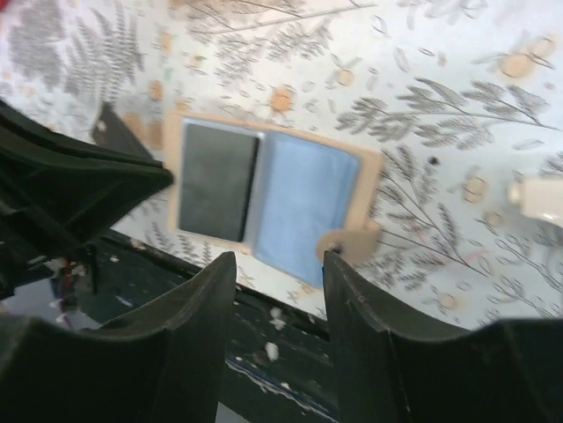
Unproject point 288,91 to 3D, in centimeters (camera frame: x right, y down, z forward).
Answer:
(0.4, -8.5, 23.6)

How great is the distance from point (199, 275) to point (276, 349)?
8.01 inches

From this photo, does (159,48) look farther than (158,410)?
Yes

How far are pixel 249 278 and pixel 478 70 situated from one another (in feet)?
0.702

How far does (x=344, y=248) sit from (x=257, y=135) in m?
0.105

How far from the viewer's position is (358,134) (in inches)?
8.41

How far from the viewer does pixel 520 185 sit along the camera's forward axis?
0.487 feet

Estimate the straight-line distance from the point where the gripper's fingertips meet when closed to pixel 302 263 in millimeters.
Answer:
97

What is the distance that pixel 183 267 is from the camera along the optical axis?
34.6 cm

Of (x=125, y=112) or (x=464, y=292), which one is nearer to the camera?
(x=464, y=292)

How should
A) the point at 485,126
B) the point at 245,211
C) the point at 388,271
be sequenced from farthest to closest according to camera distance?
the point at 245,211 → the point at 388,271 → the point at 485,126

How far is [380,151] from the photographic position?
0.208m

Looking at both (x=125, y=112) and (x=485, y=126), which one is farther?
(x=125, y=112)

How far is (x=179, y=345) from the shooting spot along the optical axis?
72 mm

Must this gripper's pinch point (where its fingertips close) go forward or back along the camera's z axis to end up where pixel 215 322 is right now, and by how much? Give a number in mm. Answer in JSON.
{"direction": "back", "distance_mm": 39}

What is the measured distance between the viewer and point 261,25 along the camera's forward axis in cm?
23.8

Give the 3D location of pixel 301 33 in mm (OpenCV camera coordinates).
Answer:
(12, -117, 222)

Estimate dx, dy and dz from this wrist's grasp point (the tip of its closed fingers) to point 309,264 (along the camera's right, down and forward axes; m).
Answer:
(0.020, 0.015, 0.091)

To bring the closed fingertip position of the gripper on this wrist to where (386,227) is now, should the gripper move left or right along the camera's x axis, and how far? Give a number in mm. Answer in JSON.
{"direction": "right", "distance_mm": 67}

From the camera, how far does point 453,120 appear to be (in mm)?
183

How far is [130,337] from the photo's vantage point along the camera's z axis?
0.053 meters

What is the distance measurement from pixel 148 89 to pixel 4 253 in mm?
184

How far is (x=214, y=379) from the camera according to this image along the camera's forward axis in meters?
0.109

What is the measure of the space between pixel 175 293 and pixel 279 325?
20.4cm

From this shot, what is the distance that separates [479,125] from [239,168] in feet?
0.514

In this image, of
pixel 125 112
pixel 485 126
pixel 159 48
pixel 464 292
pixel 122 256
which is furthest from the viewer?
pixel 122 256

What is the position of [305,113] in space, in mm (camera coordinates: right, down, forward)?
(16, -68, 231)
